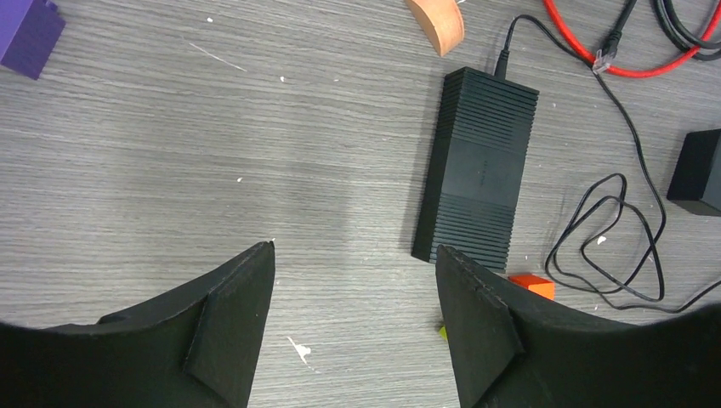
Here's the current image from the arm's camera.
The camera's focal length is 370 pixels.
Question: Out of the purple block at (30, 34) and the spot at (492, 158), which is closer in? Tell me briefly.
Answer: The purple block at (30, 34).

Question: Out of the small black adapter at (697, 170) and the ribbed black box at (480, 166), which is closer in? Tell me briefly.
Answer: The ribbed black box.

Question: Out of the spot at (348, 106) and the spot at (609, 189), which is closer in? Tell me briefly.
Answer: The spot at (348, 106).

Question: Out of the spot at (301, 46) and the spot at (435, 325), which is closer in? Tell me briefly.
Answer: The spot at (301, 46).

